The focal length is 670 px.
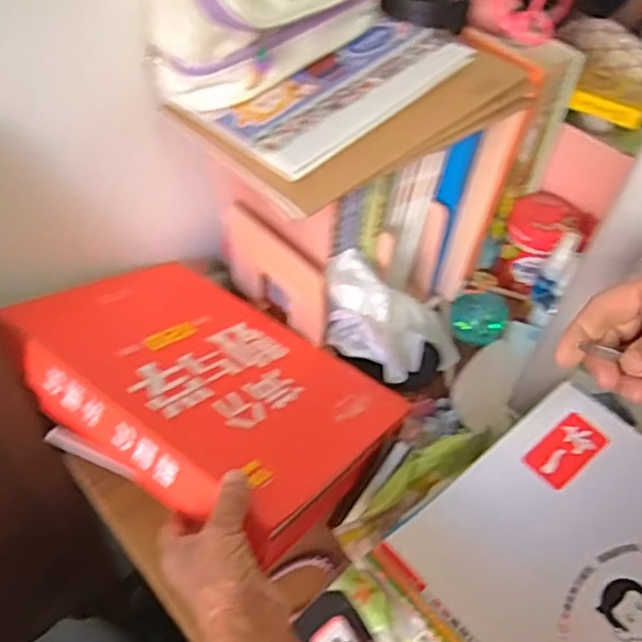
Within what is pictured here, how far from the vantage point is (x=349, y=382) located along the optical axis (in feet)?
2.08

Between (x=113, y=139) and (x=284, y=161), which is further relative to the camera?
(x=113, y=139)

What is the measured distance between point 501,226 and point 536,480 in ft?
1.16

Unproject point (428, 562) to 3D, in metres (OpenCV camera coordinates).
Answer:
(0.070, 0.158, 0.434)

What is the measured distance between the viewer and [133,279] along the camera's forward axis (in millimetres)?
658

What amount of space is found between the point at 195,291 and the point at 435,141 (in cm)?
27.9

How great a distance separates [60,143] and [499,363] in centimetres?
46.5

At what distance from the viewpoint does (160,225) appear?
2.254 ft

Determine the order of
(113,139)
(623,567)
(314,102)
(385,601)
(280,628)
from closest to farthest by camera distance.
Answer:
(280,628)
(623,567)
(385,601)
(314,102)
(113,139)

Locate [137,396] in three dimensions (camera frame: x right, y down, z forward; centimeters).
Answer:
(-14.8, 6.1, 52.9)

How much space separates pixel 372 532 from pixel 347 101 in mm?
337

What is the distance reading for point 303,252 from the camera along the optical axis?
623 millimetres

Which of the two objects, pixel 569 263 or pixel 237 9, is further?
pixel 569 263

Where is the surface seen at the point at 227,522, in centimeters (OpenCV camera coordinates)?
(-6.1, 13.1, 42.5)

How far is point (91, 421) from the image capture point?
524 millimetres

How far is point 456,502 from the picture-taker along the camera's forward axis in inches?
18.25

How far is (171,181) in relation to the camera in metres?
0.67

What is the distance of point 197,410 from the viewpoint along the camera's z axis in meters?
0.54

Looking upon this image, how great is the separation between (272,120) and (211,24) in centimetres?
8.0

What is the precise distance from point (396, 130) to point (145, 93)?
9.10 inches

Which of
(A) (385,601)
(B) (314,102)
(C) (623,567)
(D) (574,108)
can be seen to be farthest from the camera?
(D) (574,108)

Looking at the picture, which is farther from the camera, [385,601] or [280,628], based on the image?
[385,601]

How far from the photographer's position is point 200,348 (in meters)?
0.61
